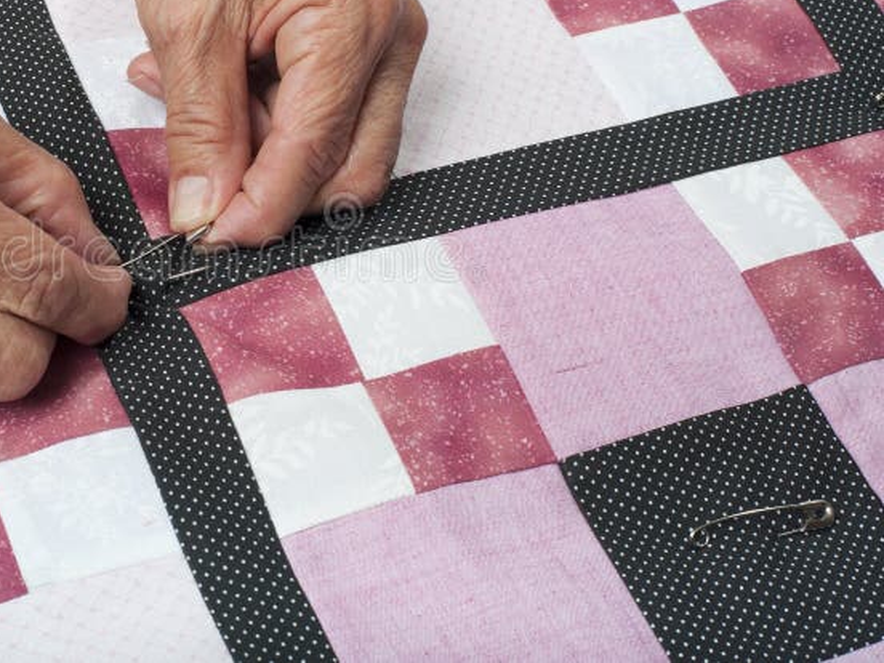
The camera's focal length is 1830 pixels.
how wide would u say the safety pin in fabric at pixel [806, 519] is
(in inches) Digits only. 0.3
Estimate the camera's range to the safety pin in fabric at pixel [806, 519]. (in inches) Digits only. 19.5
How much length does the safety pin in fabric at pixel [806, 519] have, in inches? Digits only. 1.5
